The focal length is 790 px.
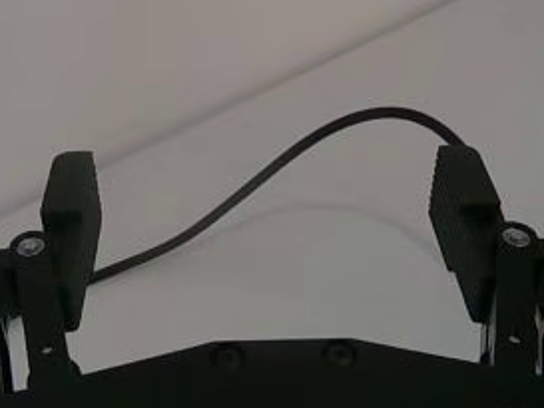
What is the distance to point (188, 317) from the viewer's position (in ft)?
1.228

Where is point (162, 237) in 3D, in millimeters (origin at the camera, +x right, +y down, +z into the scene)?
(-58, 17, 419)

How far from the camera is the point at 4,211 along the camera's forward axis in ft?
1.454

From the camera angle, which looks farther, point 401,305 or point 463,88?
point 463,88

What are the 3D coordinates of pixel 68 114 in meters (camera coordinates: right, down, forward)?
(-0.114, -0.050, 0.433)

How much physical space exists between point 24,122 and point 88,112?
3.6cm

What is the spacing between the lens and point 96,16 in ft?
1.359

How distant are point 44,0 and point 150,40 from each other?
68mm

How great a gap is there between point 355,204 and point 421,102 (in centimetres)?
9.8

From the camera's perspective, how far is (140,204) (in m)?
0.441

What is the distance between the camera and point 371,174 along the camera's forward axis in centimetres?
43.4

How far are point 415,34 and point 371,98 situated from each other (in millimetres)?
82

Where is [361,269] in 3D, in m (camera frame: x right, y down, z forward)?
(0.042, 0.030, 0.380)

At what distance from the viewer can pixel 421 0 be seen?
0.542m

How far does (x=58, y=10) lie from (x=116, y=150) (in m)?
0.095

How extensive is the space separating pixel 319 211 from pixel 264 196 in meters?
0.035

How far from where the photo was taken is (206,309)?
37.6cm

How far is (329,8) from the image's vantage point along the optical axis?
1.641 ft

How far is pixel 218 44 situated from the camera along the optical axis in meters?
0.466
